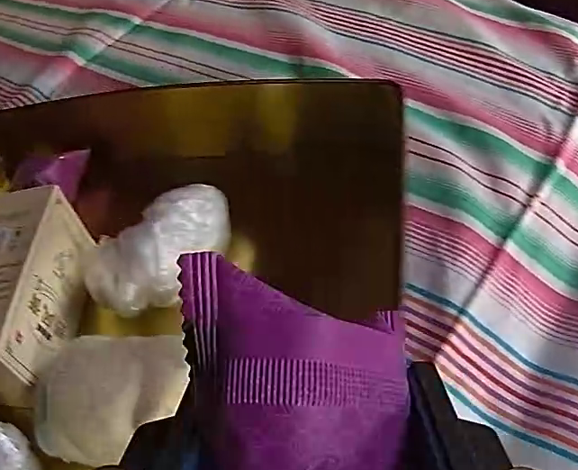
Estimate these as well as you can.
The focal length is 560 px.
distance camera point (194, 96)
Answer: Around 284 mm.
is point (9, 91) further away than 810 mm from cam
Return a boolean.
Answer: False
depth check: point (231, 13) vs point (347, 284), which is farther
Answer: Point (231, 13).
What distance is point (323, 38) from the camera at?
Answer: Around 363 mm.
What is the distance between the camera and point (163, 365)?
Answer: Around 194 mm.
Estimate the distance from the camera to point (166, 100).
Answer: Around 289 mm.
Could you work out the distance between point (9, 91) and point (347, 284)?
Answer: Around 353 mm.
